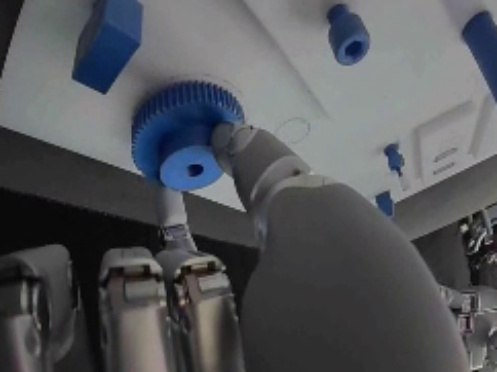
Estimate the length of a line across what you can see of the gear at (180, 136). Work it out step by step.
True size ≈ 4.6 cm
Edges: (161, 182), (203, 82)
Size in pixels = √((203 - 161)² + (182 - 82)²) = 108 px
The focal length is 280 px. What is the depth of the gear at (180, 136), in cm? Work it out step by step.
Depth = focal length × true size / size in pixels = 280 × 4.6 / 108 = 11.9 cm
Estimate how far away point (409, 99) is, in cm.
13.4
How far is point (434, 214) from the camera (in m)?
0.495
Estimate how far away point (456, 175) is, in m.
0.321
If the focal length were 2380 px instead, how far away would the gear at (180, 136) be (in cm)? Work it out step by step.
Depth = focal length × true size / size in pixels = 2380 × 4.6 / 108 = 101.4 cm
